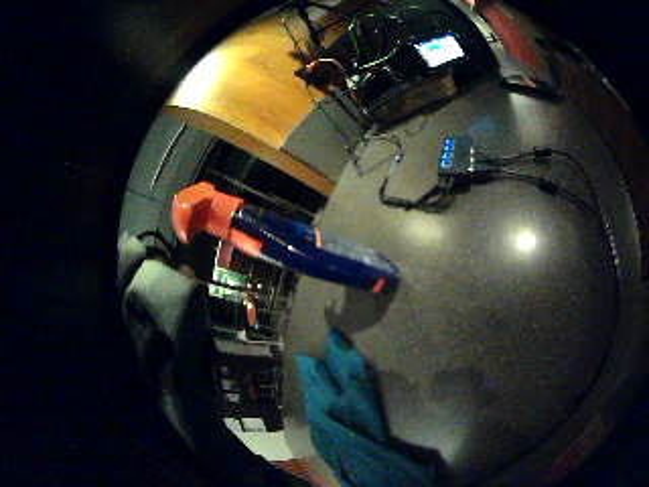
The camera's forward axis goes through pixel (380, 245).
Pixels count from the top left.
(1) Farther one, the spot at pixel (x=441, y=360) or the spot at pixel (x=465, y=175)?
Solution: the spot at pixel (x=465, y=175)
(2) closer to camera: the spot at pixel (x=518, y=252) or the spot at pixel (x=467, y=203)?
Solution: the spot at pixel (x=518, y=252)
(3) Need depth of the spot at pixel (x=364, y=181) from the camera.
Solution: 34.7 cm
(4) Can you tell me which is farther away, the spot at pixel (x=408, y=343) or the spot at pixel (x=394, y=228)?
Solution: the spot at pixel (x=394, y=228)
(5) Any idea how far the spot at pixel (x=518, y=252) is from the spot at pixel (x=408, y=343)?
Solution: 14.5 cm
